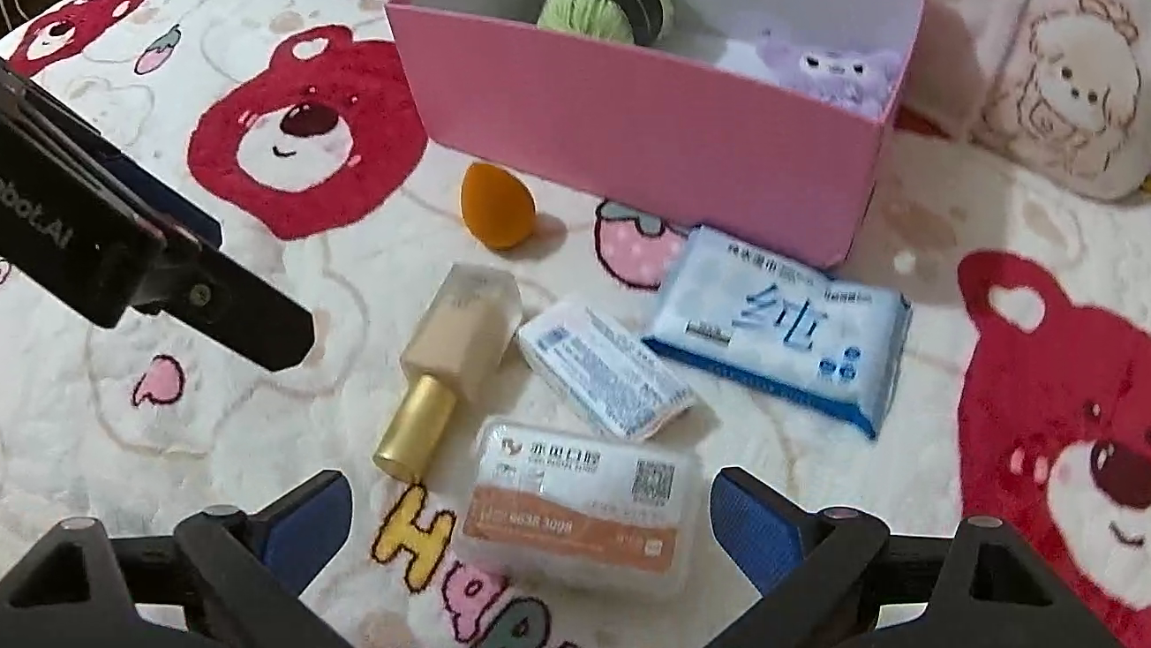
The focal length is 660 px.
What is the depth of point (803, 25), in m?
0.410
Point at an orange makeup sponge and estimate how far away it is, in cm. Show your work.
Location: (495, 203)
Opposite edges: (497, 166), (497, 249)
Span in the image = 249 - 166 = 83 px
Real span ~ 4.6 cm
Depth = focal length * real span / span in the image = 660 * 4.6 / 83 = 36.6 cm
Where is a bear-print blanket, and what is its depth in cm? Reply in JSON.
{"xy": [1040, 406], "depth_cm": 26.0}
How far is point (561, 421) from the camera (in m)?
0.303
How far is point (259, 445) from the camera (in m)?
0.303
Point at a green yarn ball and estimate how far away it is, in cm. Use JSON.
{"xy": [579, 11], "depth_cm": 39.5}
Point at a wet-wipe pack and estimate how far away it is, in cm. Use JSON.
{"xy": [746, 314], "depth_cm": 30.9}
